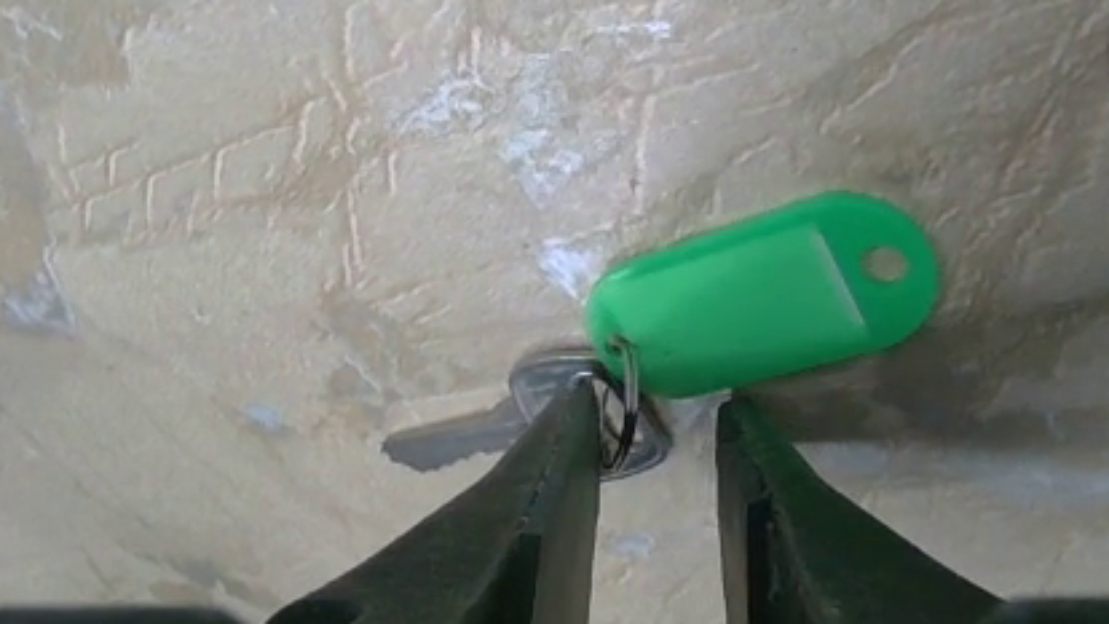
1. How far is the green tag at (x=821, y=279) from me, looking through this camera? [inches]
Approx. 5.1in
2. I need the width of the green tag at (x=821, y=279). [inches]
Approx. 0.8in
